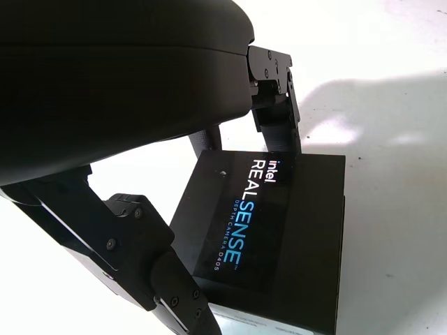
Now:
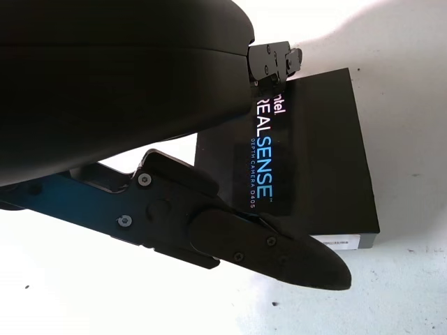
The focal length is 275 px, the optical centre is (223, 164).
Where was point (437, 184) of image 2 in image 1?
[405, 290]
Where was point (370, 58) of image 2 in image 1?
[371, 152]
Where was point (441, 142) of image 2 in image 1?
[416, 251]
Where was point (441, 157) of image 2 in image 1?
[413, 265]
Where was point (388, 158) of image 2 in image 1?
[367, 252]
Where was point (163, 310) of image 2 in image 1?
out of view
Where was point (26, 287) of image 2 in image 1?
out of view
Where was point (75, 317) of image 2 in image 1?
out of view
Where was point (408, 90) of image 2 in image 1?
[398, 192]
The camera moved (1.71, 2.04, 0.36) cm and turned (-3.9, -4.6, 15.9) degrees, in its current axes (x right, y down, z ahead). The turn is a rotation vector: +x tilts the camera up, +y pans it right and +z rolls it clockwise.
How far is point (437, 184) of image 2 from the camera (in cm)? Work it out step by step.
Same point in image 1: (405, 290)
Lens distortion: small
Without the rotation = (405, 290) rotated by (3.9, 4.6, -15.9) degrees = (461, 216)
Disparity in y = 216 − 184 = 32 px
Pixels from centre = 216 − 164 = 52 px
Depth = (focal length × move down − pixels from centre × move ahead) ÷ disparity = (275 × 2.04 − 52 × 0.36) ÷ 32 = (561 − 18.72) ÷ 32 = 542.28 ÷ 32 = 16.9 cm
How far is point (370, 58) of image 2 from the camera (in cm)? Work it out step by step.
Same point in image 1: (371, 152)
Lens distortion: small
Without the rotation = (371, 152) rotated by (3.9, 4.6, -15.9) degrees = (390, 87)
Disparity in y = 87 − 58 = 29 px
Pixels from centre = 87 − 164 = -77 px
Depth = (focal length × move down − pixels from centre × move ahead) ÷ disparity = (275 × 2.04 − (-77) × 0.36) ÷ 29 = (561 − (-27.72)) ÷ 29 = 588.72 ÷ 29 = 20.3 cm
